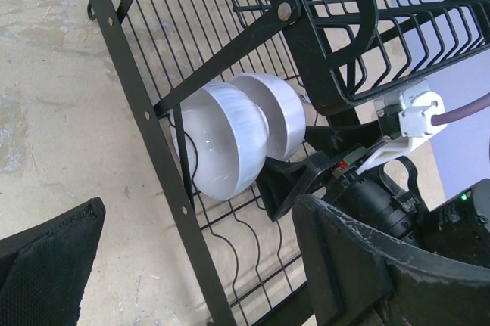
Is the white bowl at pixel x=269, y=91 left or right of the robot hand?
Right.
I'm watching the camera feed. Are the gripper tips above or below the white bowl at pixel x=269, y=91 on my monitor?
Below.
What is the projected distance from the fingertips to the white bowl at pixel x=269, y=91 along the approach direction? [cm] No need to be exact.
About 17 cm.
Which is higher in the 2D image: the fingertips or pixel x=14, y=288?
The fingertips.
